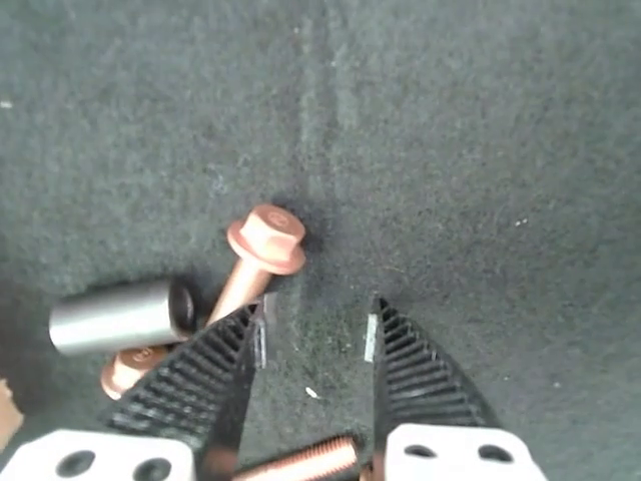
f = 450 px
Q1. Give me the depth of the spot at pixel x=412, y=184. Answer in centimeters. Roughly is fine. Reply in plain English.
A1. The camera is 12 cm from the spot at pixel x=412, y=184.

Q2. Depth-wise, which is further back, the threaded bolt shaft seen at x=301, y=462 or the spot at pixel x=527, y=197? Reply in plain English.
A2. The threaded bolt shaft seen at x=301, y=462.

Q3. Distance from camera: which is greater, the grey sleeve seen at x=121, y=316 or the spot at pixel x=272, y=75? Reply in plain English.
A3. The grey sleeve seen at x=121, y=316 is farther.

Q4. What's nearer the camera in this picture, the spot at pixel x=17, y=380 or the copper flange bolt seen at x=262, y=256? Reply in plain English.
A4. Closer: the copper flange bolt seen at x=262, y=256

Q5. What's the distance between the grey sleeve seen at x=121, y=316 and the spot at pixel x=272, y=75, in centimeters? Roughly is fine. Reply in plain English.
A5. ~8 cm

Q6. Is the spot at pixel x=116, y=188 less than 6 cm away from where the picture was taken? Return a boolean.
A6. false

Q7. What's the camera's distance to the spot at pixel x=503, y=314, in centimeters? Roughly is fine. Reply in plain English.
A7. It's 14 cm away.

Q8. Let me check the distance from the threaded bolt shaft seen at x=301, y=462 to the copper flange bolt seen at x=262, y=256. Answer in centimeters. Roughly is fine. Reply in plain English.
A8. That's roughly 9 cm.

